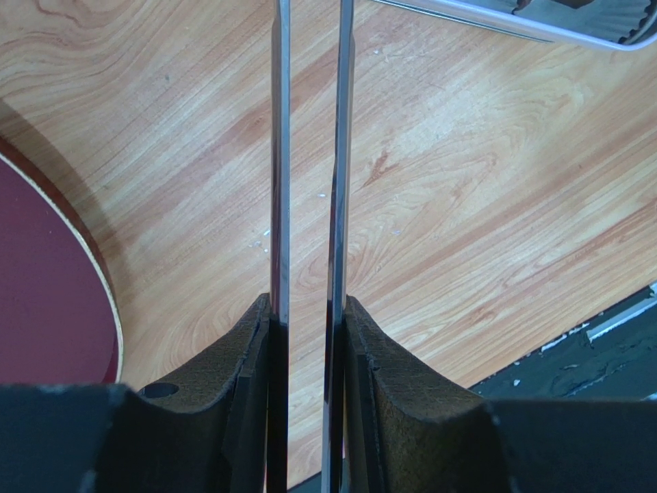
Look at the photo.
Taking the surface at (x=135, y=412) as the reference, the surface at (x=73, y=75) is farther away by 17.5 centimeters.
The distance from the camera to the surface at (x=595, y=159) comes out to 27.9 centimeters.
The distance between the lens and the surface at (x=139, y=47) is 21.2 centimeters.
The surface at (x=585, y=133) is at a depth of 27.0 centimeters.
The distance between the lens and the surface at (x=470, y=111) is 25.2 centimeters.
